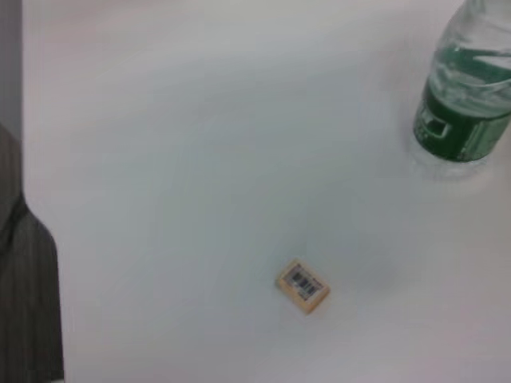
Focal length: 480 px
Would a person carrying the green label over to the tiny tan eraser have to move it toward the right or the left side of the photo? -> Left
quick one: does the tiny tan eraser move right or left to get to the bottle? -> Right
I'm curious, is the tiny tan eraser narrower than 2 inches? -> Yep
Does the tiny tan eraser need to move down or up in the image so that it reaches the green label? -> Up
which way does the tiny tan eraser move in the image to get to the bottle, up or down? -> Up
